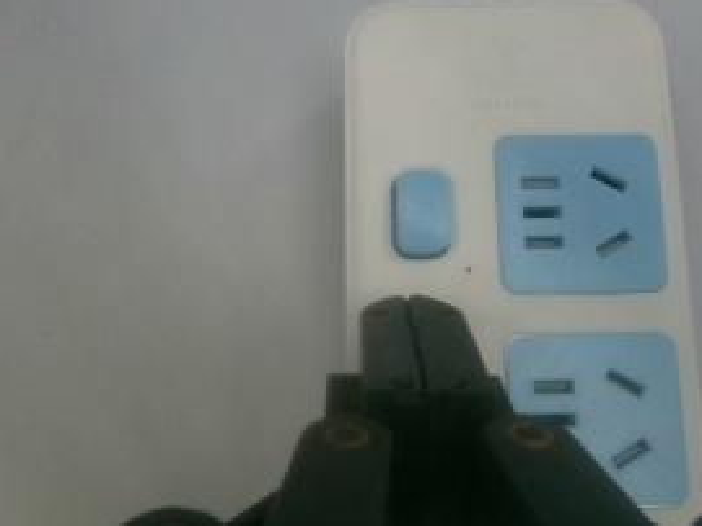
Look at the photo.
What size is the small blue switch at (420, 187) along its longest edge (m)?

Around 0.02m, longest side.

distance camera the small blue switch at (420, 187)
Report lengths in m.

It's roughly 0.12m from the lens.

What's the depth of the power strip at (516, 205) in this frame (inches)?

It's roughly 5in from the lens.

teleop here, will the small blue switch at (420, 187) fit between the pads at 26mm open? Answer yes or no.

yes

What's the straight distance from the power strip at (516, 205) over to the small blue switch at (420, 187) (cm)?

Straight line: 2cm.

